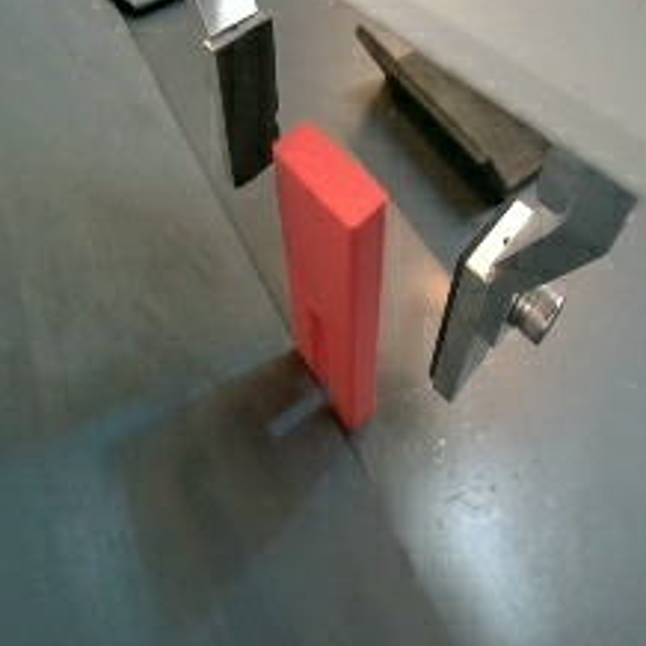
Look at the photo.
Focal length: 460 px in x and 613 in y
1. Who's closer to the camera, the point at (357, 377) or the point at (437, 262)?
The point at (357, 377) is the nearer one.
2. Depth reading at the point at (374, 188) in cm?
It's about 14.4 centimetres away.
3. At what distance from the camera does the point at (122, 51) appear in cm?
33.4 centimetres from the camera.
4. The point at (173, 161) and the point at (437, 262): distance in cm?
Roughly 15.8 centimetres in a straight line.
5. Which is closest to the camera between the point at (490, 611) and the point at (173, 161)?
The point at (490, 611) is nearer.
